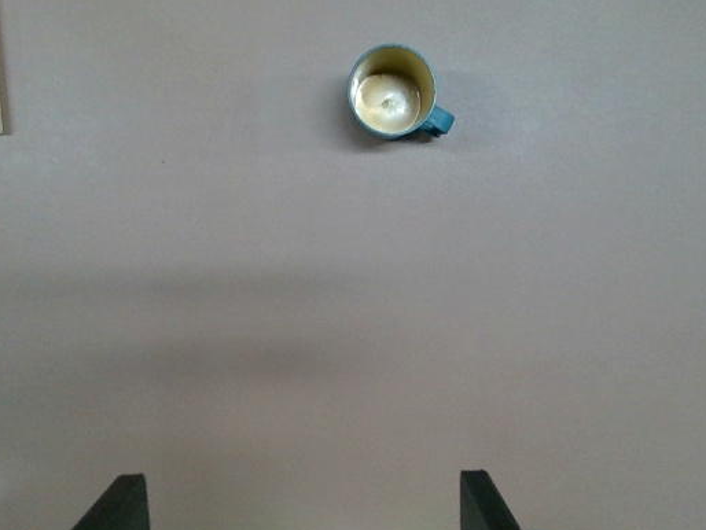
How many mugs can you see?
I can see one mug.
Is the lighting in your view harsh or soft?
Soft and rather dim, with blurry shadows
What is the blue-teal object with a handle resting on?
A plain, light greyish surface
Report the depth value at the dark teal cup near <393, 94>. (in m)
Roughly 0.58 m.
